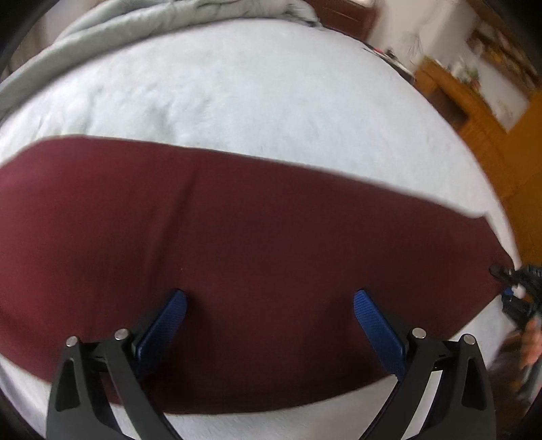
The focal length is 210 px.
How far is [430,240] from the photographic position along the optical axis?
7.38 inches

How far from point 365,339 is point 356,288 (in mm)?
42

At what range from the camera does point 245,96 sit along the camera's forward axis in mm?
235

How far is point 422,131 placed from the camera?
35.3cm

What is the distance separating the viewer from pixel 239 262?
0.138 meters

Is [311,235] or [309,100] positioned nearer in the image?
[311,235]

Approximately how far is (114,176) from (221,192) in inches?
3.98

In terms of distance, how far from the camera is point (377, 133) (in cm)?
26.5

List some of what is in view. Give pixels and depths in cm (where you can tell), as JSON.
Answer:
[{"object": "white bed", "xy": [254, 95], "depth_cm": 24.3}, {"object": "grey duvet", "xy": [136, 21]}]

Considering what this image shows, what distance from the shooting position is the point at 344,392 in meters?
0.113

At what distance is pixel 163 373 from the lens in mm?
97

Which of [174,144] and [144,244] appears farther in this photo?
[174,144]

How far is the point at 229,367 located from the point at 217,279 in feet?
0.195

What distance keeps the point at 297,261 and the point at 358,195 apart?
0.309ft

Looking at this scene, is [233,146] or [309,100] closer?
[233,146]

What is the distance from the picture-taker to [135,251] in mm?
123

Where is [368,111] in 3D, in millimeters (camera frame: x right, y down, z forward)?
(179, -217, 306)

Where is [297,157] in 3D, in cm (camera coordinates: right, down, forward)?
(2.6, -7.0, 19.2)
